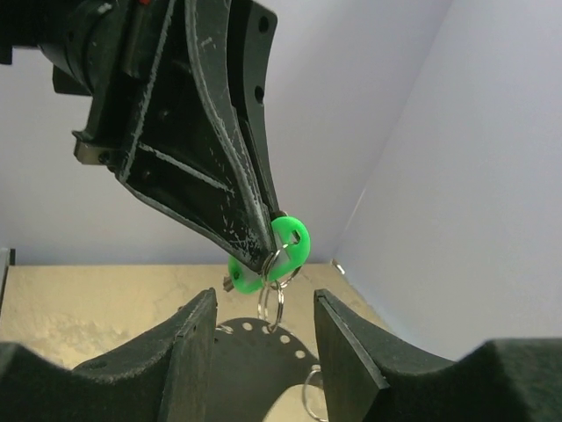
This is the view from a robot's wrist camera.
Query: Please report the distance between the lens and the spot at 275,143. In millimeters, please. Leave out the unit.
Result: 796
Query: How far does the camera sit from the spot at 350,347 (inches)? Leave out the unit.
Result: 3
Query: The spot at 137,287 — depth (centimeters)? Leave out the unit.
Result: 69
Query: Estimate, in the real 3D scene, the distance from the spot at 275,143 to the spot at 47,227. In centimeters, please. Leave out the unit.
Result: 46
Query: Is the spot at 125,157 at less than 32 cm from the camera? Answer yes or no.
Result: Yes
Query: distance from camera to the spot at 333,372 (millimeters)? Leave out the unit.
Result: 97
